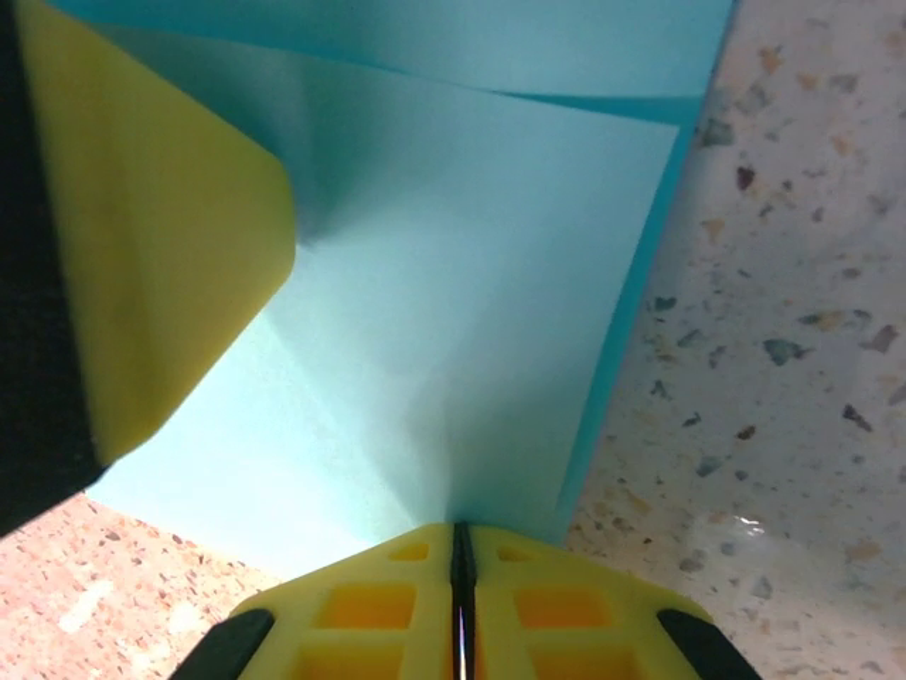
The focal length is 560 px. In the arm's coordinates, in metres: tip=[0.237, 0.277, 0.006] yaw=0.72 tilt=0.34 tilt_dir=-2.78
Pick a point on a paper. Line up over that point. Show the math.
Paper: pixel (422, 378)
Going straight down, the gripper lands at: (464, 550)
Error right in the picture ~ -0.006 m
Error up in the picture ~ 0.031 m
Picture right, in the arm's axes = (cos(yaw), sin(yaw)) = (cos(0.72), sin(0.72)) = (0.752, 0.659)
Picture up, in the arm's axes = (-sin(yaw), cos(yaw)) = (-0.659, 0.752)
Move = error right * picture right + error up * picture up = -0.006 * (0.752, 0.659) + 0.031 * (-0.659, 0.752) = (-0.025, 0.019) m
New position = tip + move = (0.237, 0.277) + (-0.025, 0.019) = (0.212, 0.296) m
Length of the move = sqrt((-0.025)**2 + 0.019**2) = 0.031 m
Lined up before the move (within 0.02 m)? 0.031 >= 0.02, so no
